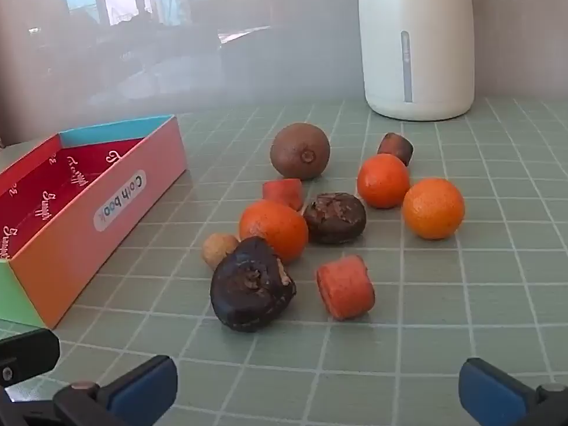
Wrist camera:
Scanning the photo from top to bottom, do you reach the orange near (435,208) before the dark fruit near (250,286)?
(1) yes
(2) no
1
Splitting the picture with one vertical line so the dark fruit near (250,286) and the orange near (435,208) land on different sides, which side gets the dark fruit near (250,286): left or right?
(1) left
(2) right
1
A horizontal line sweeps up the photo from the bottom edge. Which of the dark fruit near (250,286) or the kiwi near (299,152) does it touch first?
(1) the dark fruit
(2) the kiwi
1
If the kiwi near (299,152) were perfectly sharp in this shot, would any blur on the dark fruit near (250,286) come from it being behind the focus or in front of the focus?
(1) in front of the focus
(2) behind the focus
1
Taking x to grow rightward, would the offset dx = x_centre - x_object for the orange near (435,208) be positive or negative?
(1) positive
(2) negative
2
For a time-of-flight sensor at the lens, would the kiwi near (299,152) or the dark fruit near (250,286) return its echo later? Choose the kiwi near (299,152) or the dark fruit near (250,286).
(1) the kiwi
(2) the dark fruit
1
